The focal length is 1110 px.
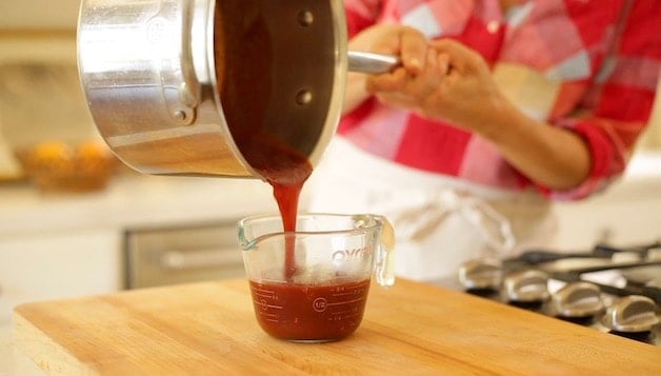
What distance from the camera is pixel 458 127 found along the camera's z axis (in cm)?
141

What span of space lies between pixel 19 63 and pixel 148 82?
4.79ft

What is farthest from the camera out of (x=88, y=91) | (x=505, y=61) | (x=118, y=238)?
(x=118, y=238)

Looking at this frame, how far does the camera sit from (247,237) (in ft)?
3.29

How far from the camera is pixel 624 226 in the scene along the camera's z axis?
2.39 m

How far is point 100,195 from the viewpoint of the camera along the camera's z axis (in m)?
2.06

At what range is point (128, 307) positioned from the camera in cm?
108

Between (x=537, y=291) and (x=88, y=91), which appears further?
(x=537, y=291)

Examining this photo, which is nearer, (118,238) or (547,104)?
(547,104)

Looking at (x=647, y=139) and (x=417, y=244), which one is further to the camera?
(x=647, y=139)

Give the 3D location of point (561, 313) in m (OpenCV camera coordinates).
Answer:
(0.22, 0.12, 1.04)

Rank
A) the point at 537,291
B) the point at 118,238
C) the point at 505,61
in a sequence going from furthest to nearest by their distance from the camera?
the point at 118,238
the point at 505,61
the point at 537,291

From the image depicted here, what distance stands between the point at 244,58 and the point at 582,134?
630 millimetres

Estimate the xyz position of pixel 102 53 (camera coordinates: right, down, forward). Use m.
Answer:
(-0.18, -0.11, 0.89)

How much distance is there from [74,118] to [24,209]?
0.49 m

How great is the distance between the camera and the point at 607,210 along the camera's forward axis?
2363mm

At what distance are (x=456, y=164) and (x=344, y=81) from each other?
0.48 m

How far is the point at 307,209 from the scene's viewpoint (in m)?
2.21

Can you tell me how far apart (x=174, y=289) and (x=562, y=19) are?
0.64m

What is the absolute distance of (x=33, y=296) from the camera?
6.00 ft

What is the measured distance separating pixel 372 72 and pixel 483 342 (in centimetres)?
28

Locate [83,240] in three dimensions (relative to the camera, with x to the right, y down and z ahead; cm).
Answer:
(-42, 9, 188)

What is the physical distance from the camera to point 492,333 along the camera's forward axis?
3.20 ft
